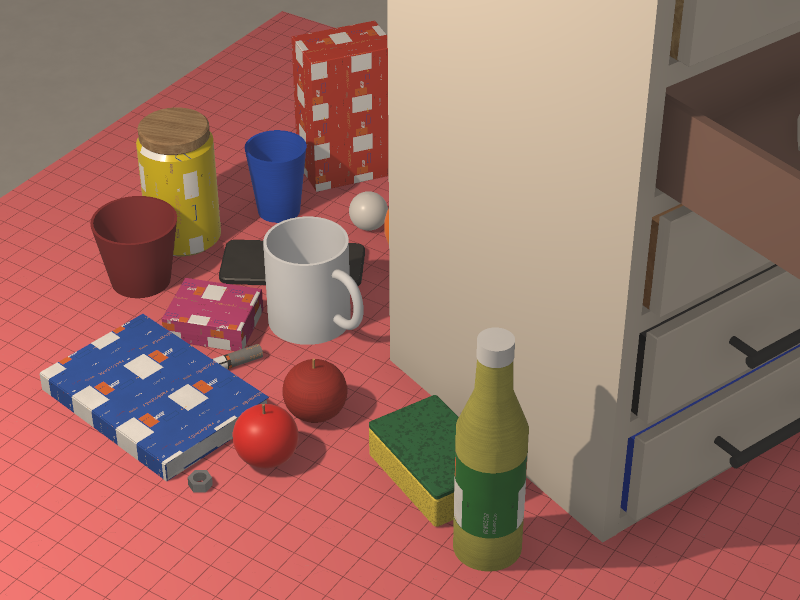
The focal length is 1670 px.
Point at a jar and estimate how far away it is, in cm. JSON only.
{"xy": [181, 174], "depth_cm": 172.4}
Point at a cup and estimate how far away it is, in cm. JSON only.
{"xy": [276, 173], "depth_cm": 179.5}
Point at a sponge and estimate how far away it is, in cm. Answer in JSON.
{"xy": [419, 454], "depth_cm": 148.6}
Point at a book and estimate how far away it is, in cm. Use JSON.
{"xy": [152, 395], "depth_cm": 157.9}
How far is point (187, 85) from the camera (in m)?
2.083
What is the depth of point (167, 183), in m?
1.730
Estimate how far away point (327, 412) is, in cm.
155.4
